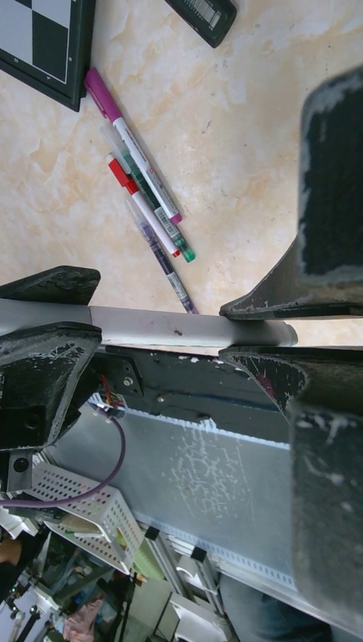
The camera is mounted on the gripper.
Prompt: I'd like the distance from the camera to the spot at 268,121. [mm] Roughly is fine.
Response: About 235 mm from the camera.

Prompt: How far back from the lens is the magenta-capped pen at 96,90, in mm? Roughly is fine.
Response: The depth is 269 mm.

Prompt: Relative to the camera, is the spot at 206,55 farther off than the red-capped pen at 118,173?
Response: No.

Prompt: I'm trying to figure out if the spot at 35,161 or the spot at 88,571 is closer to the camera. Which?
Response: The spot at 35,161 is the nearer one.

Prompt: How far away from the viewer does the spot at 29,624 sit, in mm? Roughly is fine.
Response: About 2185 mm from the camera.

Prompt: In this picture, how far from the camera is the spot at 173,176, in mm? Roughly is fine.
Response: I'd say 290 mm.

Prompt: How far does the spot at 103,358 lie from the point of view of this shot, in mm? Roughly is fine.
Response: About 473 mm from the camera.

